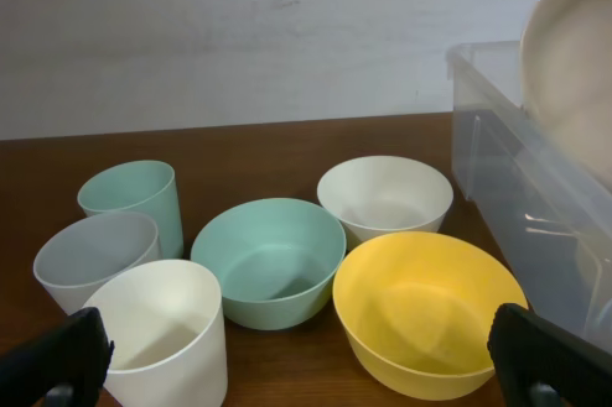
Counting everything to the gripper's right as seen by the camera, is the white cup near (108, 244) one of the things counted? Answer: no
Assuming grippers parked at each side edge of the image and the closer one picks things up, will the right gripper pick up the white cup? Answer: no
